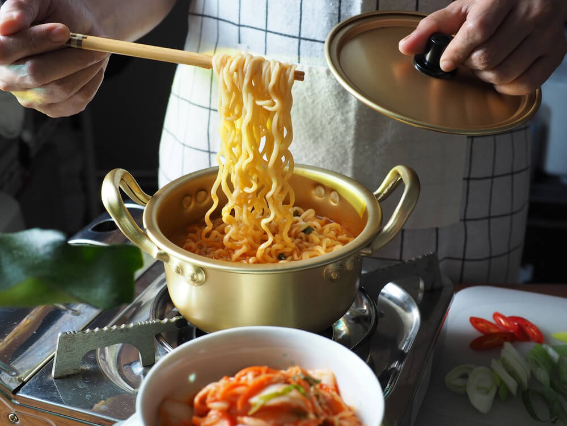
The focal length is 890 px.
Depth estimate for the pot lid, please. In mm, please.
About 677 mm
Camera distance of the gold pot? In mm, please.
About 603 mm
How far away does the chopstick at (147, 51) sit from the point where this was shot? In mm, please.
About 644 mm
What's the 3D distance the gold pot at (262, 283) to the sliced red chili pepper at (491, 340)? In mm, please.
About 234 mm
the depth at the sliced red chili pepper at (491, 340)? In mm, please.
About 733 mm
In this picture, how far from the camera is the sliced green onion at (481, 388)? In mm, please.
About 682 mm
